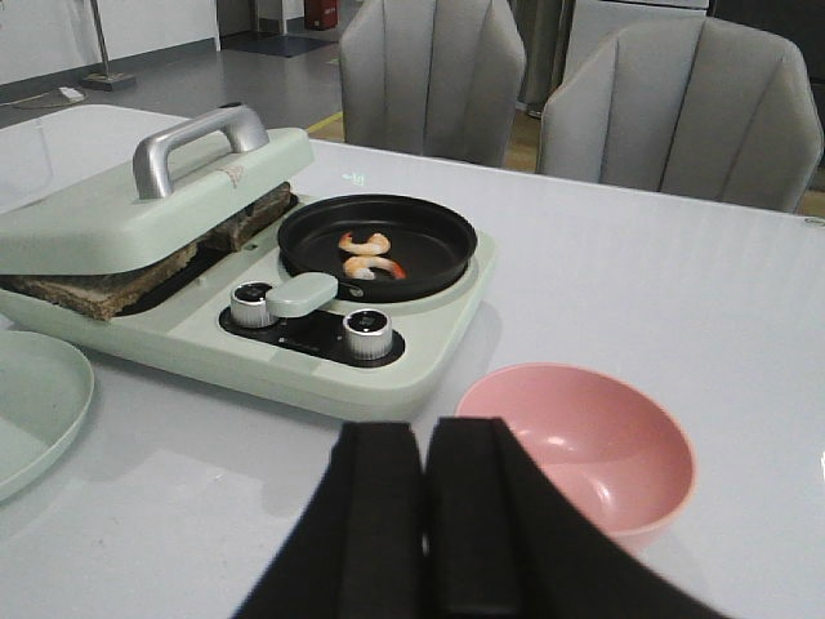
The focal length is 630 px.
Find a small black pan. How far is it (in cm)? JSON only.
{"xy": [438, 252], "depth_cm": 54.3}
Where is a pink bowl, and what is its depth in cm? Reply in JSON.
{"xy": [580, 446], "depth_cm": 39.6}
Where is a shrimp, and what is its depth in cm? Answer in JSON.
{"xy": [360, 270], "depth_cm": 49.1}
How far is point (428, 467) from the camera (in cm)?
9.7
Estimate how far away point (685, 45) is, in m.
1.210
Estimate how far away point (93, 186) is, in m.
0.503
